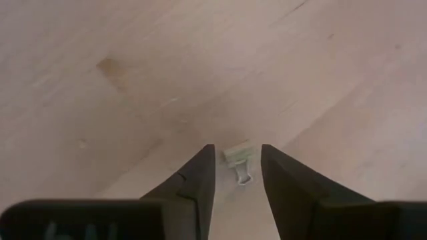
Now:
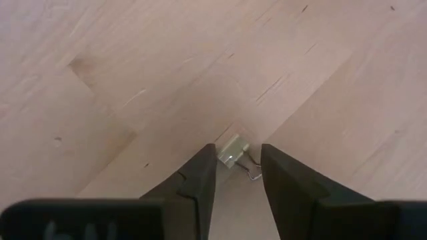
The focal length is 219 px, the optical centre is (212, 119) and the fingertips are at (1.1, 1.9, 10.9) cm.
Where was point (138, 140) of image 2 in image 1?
[163, 144]
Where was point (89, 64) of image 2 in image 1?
[120, 66]
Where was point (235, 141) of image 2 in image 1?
[246, 148]
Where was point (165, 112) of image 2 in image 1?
[190, 123]
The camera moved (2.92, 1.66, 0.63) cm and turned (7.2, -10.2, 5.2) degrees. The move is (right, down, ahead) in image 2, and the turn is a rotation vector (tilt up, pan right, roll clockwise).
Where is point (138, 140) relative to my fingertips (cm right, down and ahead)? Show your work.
In image 1: (163, 144)
Lens distortion: small
With the camera's turn undone = (163, 144) rotated by (-7.2, 10.2, -5.2) degrees = (206, 174)
Disparity in x = 206 - 138 = 68 px
Pixels from centre = 206 - 212 = -6 px
Depth = (focal length · move right - pixels from centre · move ahead) / disparity = (219 · 2.92 - (-6) · 0.63) / 68 = (639.48 - (-3.78)) / 68 = 643.26 / 68 = 9.5 cm
Right of the camera = (x - centre x) · depth / focal length = (138 - 212) · 9.5 / 219 = -3.2 cm
Down from the camera = (y - centre y) · depth / focal length = (140 - 119) · 9.5 / 219 = 0.9 cm
From the fingertips = (right, down, depth) - fingertips = (-3.2, 0.9, 9.5) - (1.1, 1.9, 10.9) = (-4.3, -1.0, -1.4) cm
Between the fingers? maybe
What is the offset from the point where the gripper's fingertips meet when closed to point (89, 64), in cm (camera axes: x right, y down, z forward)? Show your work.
In image 1: (120, 66)
Lens distortion: small
With the camera's turn undone = (120, 66) rotated by (-7.2, 10.2, -5.2) degrees = (162, 103)
Disparity in x = 162 - 89 = 73 px
Pixels from centre = 162 - 212 = -50 px
Depth = (focal length · move right - pixels from centre · move ahead) / disparity = (219 · 2.92 - (-50) · 0.63) / 73 = (639.48 - (-31.5)) / 73 = 670.98 / 73 = 9.2 cm
Right of the camera = (x - centre x) · depth / focal length = (89 - 212) · 9.2 / 219 = -5.2 cm
Down from the camera = (y - centre y) · depth / focal length = (64 - 119) · 9.2 / 219 = -2.3 cm
From the fingertips = (right, down, depth) - fingertips = (-5.2, -2.3, 9.2) - (1.1, 1.9, 10.9) = (-6.3, -4.2, -1.7) cm
Between the fingers? no
